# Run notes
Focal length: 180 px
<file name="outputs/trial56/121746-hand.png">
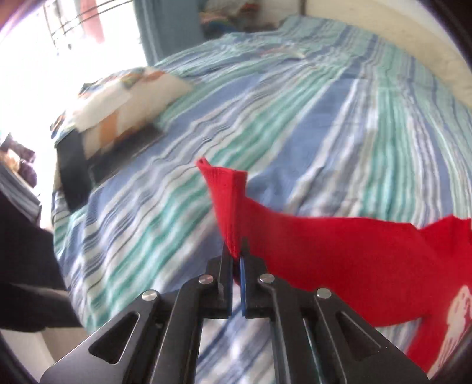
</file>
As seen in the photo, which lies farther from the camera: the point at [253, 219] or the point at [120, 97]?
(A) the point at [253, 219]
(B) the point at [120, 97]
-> B
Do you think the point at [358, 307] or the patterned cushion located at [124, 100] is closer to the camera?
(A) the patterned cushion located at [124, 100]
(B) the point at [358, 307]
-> B
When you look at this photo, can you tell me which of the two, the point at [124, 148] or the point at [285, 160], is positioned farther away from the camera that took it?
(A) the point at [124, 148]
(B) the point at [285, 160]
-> A
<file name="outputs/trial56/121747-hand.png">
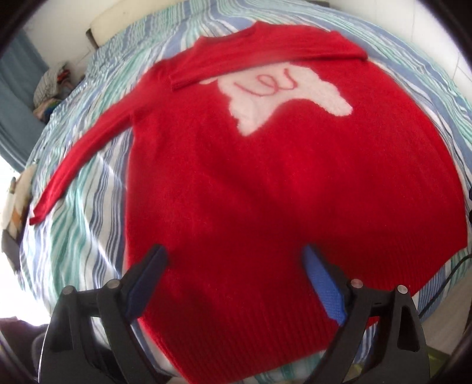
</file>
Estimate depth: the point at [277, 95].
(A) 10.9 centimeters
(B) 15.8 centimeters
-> B
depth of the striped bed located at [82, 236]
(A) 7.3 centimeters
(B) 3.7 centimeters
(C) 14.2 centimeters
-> C
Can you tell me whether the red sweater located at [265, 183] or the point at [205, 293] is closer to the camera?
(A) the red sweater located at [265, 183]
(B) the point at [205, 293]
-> B
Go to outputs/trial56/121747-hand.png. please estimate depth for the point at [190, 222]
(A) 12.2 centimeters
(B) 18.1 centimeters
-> A
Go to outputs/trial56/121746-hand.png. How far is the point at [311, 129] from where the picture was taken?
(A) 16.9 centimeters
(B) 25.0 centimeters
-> B
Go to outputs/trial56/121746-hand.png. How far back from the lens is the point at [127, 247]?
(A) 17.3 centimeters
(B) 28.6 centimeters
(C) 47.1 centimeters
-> A
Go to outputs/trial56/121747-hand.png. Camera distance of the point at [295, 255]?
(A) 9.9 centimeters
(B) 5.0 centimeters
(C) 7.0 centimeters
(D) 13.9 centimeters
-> A
